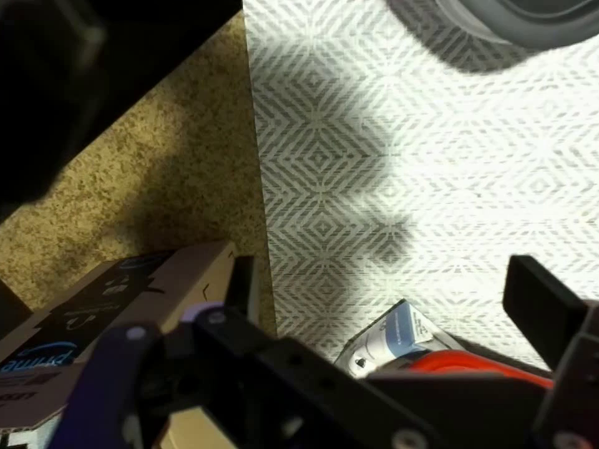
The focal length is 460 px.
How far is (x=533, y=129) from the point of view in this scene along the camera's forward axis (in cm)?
37.9

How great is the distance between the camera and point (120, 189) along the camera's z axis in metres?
0.452

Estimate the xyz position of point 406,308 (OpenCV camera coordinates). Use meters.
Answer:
(0.101, 0.080, 0.434)

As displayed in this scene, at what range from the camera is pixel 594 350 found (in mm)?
95

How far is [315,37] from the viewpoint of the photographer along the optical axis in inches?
14.81

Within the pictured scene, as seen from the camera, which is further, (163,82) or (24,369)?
(163,82)

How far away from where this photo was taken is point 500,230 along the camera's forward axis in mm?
413

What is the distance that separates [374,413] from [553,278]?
3.60 inches

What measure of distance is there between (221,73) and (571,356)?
1.195 ft

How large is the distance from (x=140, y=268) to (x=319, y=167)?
0.634 ft

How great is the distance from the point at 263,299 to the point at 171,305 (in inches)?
6.17

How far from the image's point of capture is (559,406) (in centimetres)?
7.7

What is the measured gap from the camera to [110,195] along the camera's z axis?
0.456 m

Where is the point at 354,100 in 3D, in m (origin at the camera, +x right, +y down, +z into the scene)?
(0.046, -0.106, 0.390)

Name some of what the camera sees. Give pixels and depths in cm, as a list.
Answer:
- grey lid [550, 25]: 26.8 cm
- white patterned mat [456, 174]: 40.0 cm

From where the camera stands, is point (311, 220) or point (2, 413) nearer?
point (2, 413)

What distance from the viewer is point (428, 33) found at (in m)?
0.363

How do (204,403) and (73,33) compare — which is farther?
(73,33)
